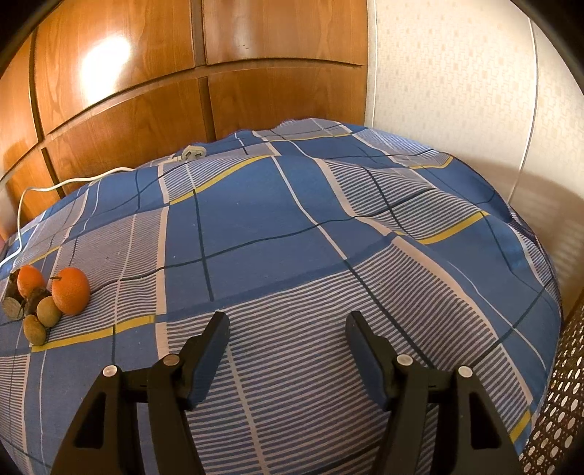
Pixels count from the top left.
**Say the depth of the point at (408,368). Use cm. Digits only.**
6.5

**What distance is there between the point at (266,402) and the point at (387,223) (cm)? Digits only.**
17.3

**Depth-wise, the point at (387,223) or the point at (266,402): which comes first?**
point at (266,402)

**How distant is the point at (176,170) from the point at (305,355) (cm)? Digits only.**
24.9

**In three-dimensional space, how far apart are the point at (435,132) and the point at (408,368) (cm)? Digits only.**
46.2

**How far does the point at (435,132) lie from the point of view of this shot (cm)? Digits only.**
32.6

